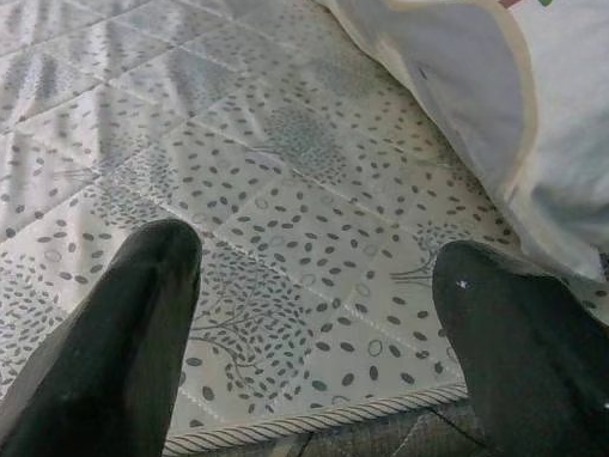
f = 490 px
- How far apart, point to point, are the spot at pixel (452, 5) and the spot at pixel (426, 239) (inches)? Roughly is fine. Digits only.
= 7
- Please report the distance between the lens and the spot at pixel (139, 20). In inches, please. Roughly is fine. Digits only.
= 20
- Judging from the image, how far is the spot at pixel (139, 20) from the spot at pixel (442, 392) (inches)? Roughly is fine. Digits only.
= 19
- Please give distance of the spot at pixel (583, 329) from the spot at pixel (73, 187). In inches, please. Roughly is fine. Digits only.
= 13
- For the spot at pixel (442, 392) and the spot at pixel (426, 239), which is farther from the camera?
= spot at pixel (426, 239)
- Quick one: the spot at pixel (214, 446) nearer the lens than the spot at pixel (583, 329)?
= Nope
